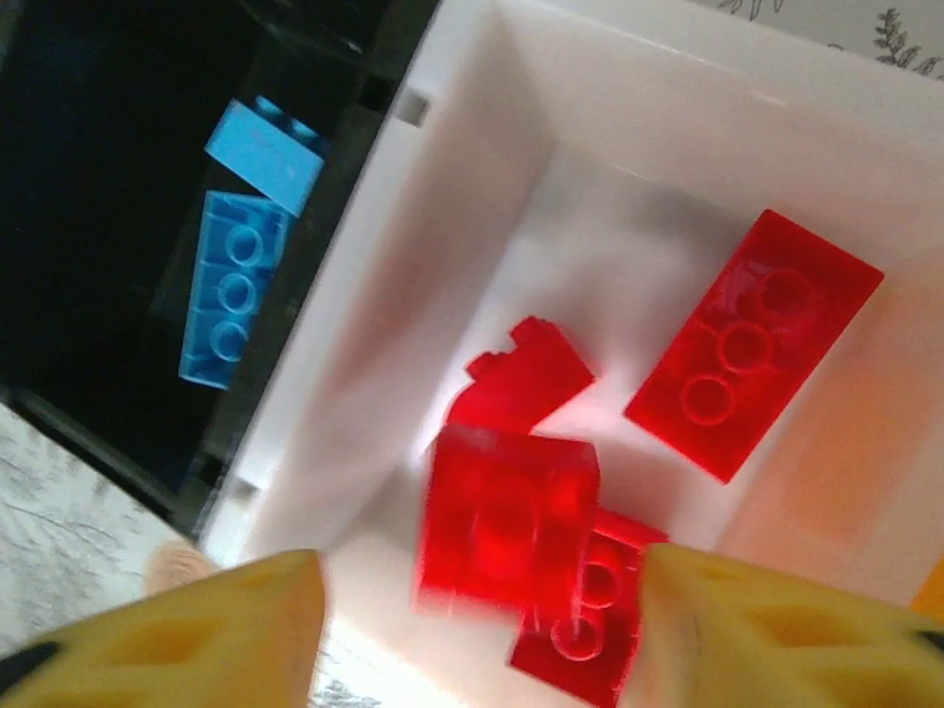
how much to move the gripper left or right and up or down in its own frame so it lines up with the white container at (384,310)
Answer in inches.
It's 0.8 inches left and 1.0 inches up.
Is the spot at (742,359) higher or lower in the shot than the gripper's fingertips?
The spot at (742,359) is higher in the shot.
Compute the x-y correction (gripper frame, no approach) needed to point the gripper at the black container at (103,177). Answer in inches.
The gripper should go 4.9 inches left and 1.8 inches up.
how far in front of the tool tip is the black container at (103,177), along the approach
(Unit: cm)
12.8 centimeters along the approach axis.
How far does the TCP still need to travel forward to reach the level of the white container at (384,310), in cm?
5.3 centimeters from the fingertips.
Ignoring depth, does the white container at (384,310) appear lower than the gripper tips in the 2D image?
No.
